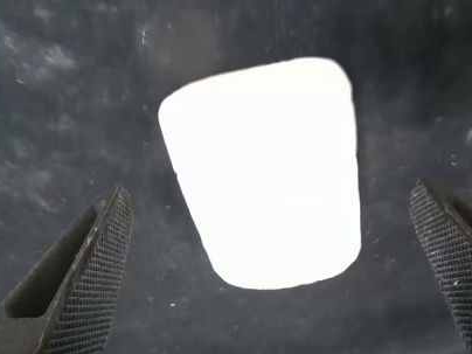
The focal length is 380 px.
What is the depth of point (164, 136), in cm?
12.4
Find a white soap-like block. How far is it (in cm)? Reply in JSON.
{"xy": [256, 123], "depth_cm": 11.9}
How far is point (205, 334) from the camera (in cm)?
20.3
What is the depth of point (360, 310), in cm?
19.9
